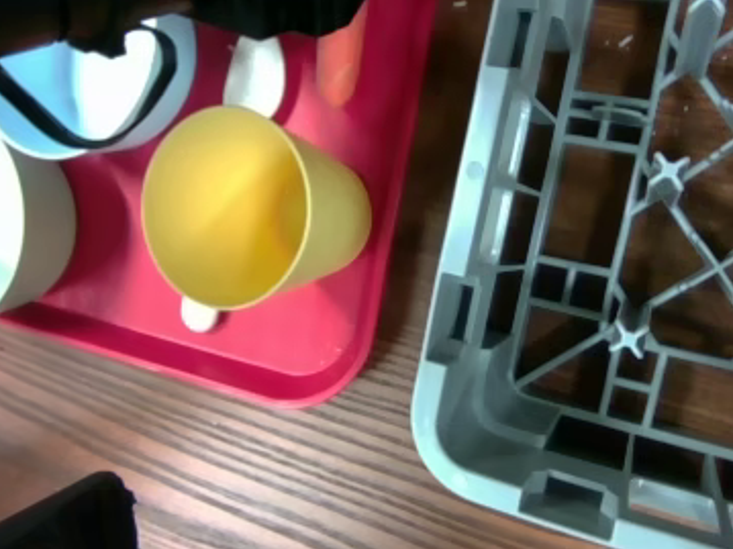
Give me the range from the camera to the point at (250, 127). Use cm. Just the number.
27.1
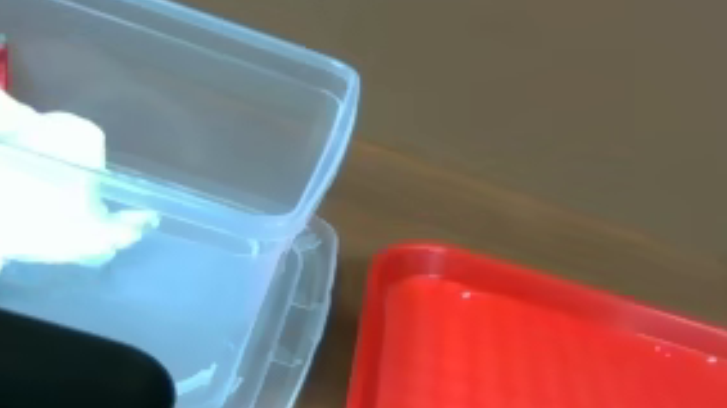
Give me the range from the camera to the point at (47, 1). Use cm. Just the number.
43.6
